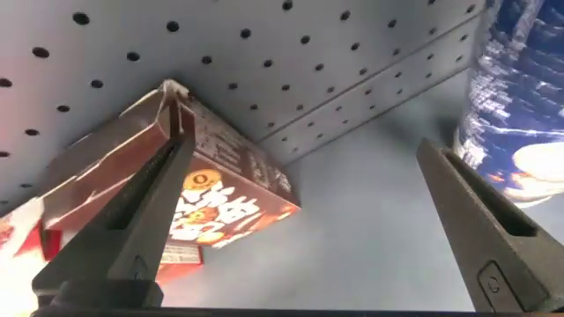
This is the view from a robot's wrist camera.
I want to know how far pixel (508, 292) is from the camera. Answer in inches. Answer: About 2.7 in from the camera.
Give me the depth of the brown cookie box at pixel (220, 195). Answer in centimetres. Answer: About 17.3 cm.
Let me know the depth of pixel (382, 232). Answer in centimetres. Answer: Approximately 22.2 cm.
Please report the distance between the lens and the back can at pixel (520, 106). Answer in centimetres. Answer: That's 11.7 cm.
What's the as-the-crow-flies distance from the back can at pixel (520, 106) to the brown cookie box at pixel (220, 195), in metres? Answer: They're about 0.151 m apart.
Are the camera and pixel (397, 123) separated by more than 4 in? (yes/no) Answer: Yes
